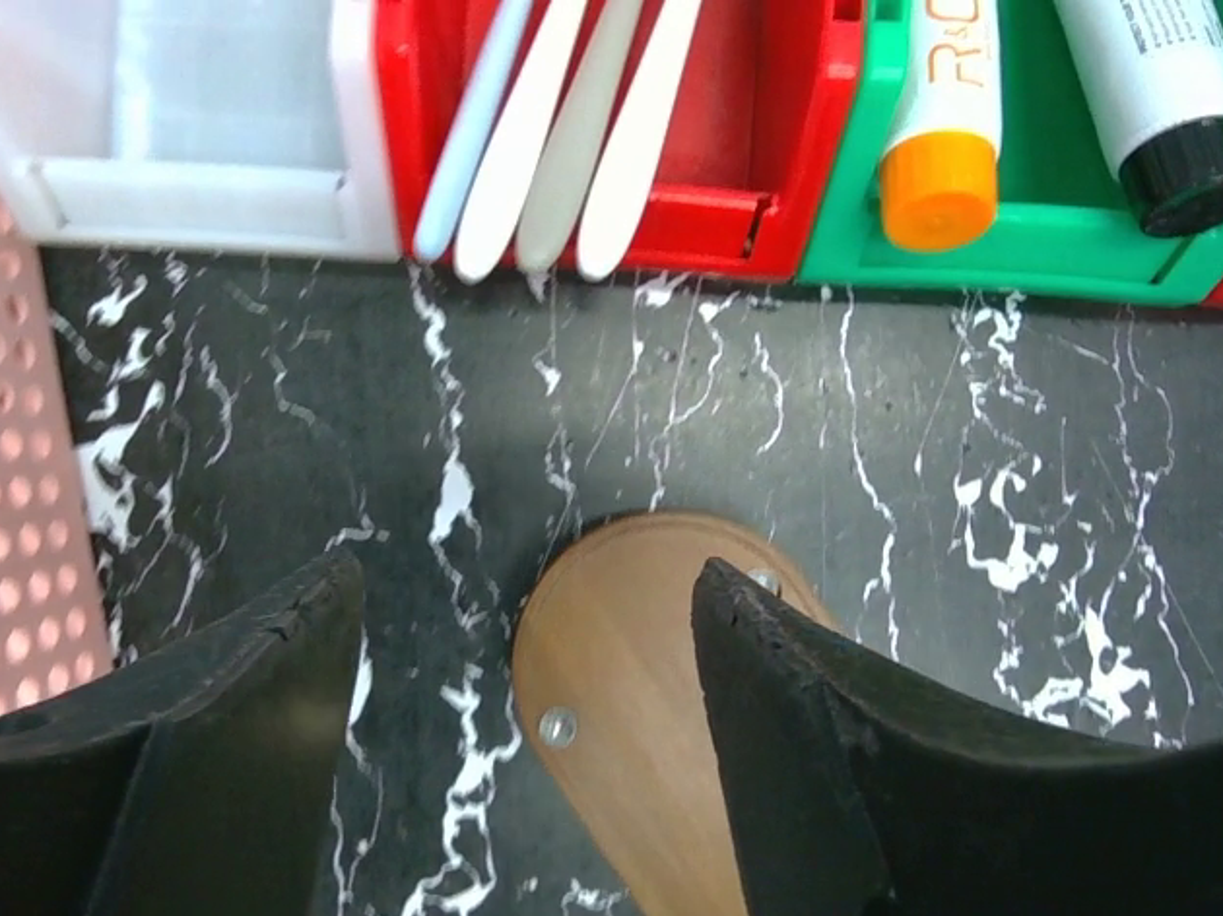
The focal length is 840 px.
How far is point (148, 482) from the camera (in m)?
0.293
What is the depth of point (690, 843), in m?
0.263
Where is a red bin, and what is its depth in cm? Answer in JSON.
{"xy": [773, 66], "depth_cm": 25.0}
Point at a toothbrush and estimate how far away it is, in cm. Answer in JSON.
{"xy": [488, 82], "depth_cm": 23.1}
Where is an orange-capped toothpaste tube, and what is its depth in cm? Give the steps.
Location: (938, 165)
Opposite edges: (894, 122), (1001, 129)
Apparent size = √((1001 − 894)² + (129 − 122)²) = 107 px
True size ≈ 2.6 cm
Depth = focal length × true size ÷ apparent size = 840 × 2.6 ÷ 107 = 20.4 cm
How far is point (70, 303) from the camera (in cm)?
29.1
